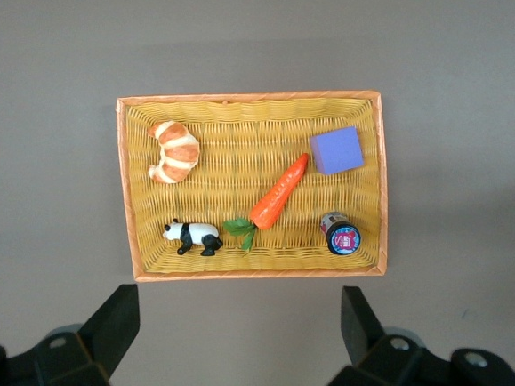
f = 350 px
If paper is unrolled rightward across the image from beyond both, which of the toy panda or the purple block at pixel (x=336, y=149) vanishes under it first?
the toy panda

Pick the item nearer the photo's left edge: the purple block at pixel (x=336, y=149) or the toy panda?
the toy panda

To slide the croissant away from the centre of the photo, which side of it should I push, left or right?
right

